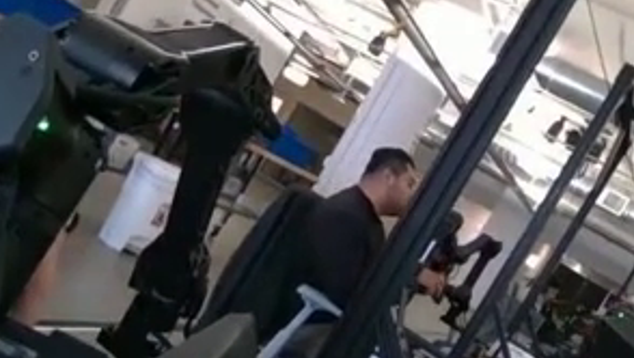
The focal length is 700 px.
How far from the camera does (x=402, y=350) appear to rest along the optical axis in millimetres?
728

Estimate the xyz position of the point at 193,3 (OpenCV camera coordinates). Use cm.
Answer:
(-90.9, -129.8, 540.7)

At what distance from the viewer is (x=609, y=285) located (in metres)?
4.86

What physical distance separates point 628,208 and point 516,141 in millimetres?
914

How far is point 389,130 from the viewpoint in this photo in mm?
4334

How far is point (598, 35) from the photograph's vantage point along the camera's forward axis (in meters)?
4.59

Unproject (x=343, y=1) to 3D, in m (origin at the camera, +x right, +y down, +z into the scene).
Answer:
(0.216, -1.328, 5.377)

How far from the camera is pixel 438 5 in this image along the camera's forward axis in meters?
5.20

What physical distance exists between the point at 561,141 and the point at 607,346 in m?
5.04

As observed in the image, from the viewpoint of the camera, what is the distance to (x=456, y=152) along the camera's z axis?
0.73 metres

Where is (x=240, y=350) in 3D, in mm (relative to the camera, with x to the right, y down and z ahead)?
(-10, 24, 96)

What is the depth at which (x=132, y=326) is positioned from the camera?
0.87 metres

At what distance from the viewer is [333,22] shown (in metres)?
5.38

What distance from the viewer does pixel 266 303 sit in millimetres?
2349

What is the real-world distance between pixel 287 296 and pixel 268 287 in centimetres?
7.2

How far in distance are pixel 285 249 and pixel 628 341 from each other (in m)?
2.29
